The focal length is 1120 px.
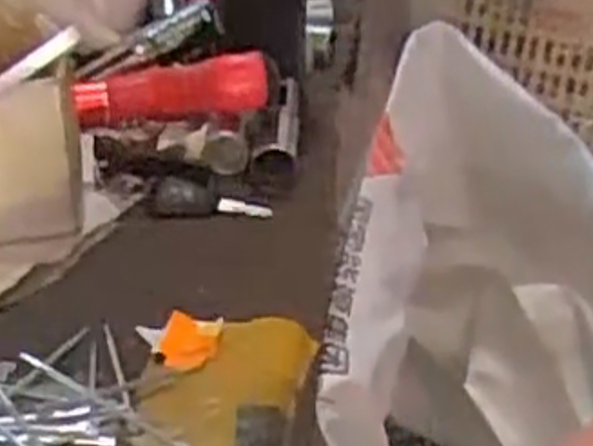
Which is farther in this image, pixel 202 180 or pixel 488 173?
pixel 488 173

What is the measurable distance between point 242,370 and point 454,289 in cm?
43.3

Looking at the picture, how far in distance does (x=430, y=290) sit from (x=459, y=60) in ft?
0.63

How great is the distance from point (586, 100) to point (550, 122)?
156.4cm

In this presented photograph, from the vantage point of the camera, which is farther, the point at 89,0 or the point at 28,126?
the point at 89,0

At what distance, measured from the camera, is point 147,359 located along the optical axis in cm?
53.0

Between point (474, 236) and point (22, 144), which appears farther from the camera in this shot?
point (474, 236)

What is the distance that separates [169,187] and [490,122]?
29.2 centimetres

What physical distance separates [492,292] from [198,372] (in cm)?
45.3

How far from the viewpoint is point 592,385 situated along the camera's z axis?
0.76m

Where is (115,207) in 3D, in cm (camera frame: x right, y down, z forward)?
(-10.9, -0.9, 67.1)

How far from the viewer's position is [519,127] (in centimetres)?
85.9

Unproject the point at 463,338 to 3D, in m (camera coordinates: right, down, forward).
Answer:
(0.139, 0.096, 0.936)

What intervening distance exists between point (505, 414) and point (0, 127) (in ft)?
1.52

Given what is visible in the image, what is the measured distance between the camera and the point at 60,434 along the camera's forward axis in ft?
1.54

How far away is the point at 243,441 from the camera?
477mm

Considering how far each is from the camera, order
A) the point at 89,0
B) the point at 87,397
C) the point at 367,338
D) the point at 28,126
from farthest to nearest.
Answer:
the point at 89,0 > the point at 367,338 > the point at 28,126 > the point at 87,397

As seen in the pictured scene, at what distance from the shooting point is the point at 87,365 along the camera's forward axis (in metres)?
0.52

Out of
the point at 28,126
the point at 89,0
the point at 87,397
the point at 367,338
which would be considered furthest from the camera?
the point at 89,0

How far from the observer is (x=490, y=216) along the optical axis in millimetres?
908

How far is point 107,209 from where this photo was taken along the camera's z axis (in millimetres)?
667

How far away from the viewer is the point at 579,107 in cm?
233.3

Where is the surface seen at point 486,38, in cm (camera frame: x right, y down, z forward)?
(40.3, -38.9, 246.6)
